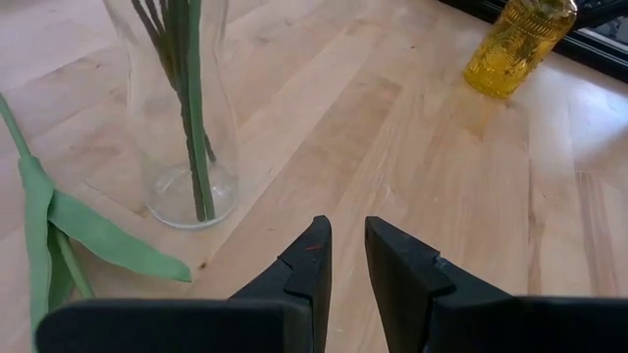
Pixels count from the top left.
How far in the gripper's pointing direction does the yellow vase @ (535, 23) lie beyond the fingertips (centimetres)? 24.4cm
fingers to the green leaf @ (125, 251) how far
[centimetres] 11.2cm
right of the claw: the green stem @ (79, 277)? Yes or no? no
How far vertically does the yellow vase @ (535, 23) sit from the gripper's forward line, in the gripper's own frame (centimetres)? up: 9.4cm
Could you work out how far sideways the hand needs to shift to line up with the yellow vase @ (535, 23) (centimetres)? right: 20.2cm
How far away along the pointing direction is the green stem @ (79, 277) from the gripper fingertips (centimetres)? 2.5cm
In the tool frame, what's the up-or-down component of the offset to the green stem @ (79, 277) from the tool axis (centimetres)? down: 3.8cm
